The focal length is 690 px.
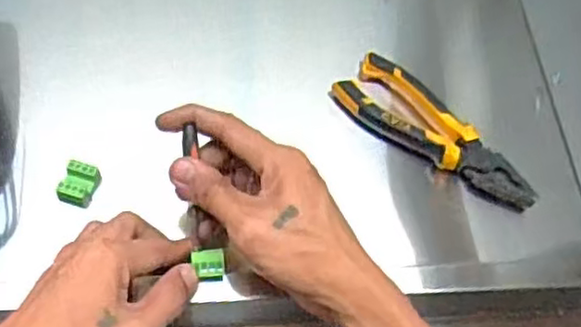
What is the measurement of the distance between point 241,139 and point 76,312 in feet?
0.464

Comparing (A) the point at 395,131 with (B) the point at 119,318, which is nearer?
(B) the point at 119,318

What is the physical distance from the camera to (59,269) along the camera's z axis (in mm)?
362

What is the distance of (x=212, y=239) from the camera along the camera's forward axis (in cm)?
44.0

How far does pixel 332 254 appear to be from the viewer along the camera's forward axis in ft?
1.257

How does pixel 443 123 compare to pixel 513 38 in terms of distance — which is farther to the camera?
pixel 513 38

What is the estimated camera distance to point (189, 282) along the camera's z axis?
417 mm

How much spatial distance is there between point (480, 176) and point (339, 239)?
15.8cm

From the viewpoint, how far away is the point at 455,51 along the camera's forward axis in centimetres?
74.3

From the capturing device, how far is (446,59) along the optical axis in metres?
0.787

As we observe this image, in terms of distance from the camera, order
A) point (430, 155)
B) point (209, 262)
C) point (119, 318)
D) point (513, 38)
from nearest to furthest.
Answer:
point (119, 318) → point (209, 262) → point (430, 155) → point (513, 38)

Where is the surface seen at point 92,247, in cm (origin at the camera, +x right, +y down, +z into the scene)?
(-10.9, 4.6, 37.1)

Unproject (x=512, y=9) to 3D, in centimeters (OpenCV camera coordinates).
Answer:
(18.9, -13.1, 61.8)

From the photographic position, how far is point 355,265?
15.10 inches

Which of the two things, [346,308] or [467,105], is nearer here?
[346,308]

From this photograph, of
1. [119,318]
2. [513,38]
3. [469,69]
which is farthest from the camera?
[469,69]

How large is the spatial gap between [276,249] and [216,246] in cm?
6.6

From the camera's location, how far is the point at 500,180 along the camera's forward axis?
1.640 feet

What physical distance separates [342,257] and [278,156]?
0.236ft

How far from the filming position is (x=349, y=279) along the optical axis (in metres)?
0.379

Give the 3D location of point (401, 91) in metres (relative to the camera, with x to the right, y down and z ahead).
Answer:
(0.083, -0.055, 0.537)
